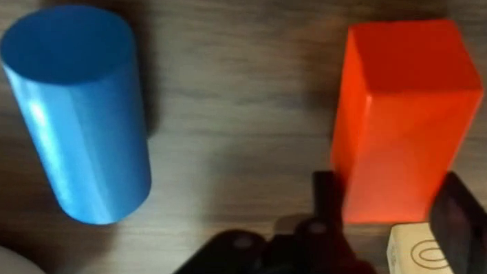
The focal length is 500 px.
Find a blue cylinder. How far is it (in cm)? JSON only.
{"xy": [68, 48], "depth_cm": 11.8}
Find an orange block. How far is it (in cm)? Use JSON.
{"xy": [410, 95], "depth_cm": 12.1}
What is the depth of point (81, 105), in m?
0.115
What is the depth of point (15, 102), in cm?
15.3
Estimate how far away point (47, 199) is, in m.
0.195
